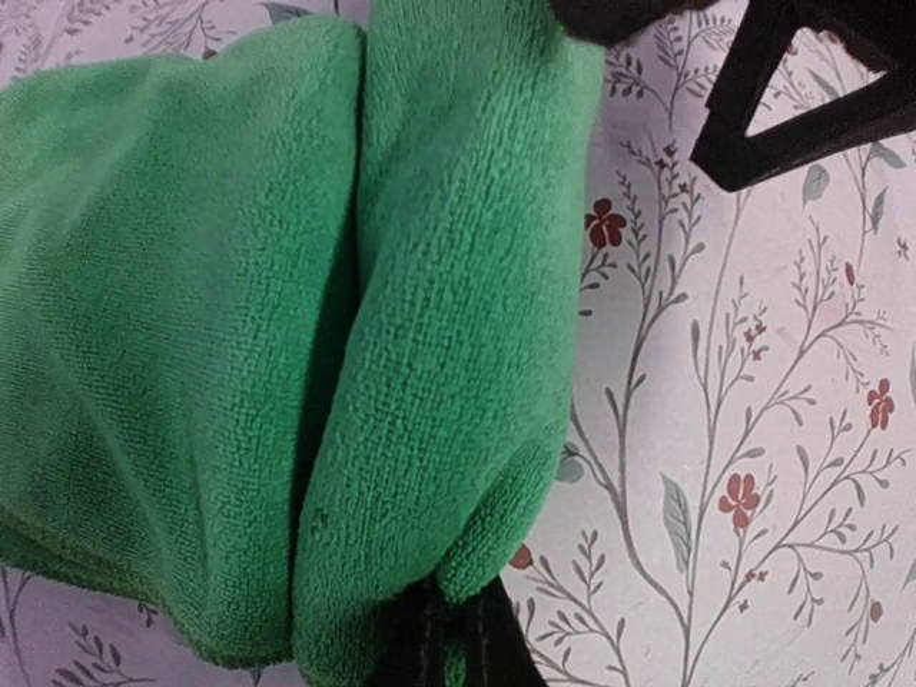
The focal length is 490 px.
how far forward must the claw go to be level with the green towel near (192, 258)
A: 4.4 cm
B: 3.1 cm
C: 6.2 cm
B
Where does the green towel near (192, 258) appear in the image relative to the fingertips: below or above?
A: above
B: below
A
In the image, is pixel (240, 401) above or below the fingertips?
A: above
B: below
A
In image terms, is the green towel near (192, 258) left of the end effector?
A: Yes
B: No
A
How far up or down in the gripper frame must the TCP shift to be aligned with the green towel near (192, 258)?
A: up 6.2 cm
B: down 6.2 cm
A
